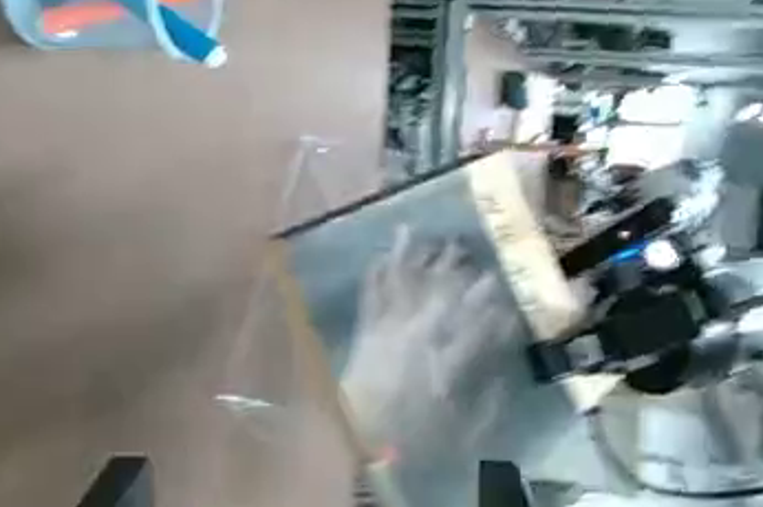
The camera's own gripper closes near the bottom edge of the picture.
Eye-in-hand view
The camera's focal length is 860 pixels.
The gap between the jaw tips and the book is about 392 millimetres.
